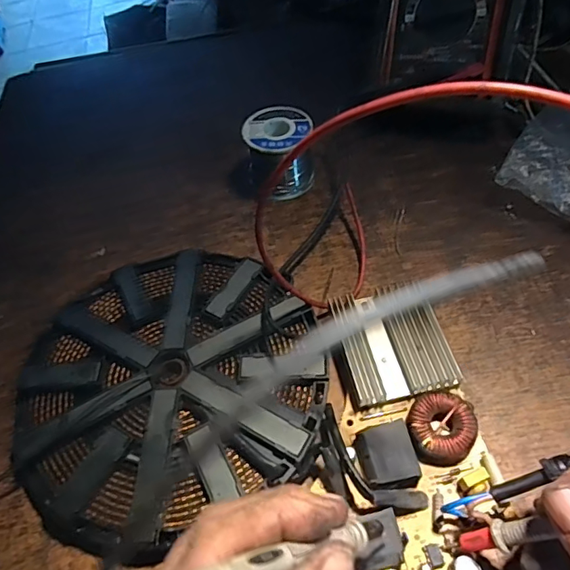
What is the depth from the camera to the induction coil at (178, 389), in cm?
29.6
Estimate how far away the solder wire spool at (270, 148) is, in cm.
38.3
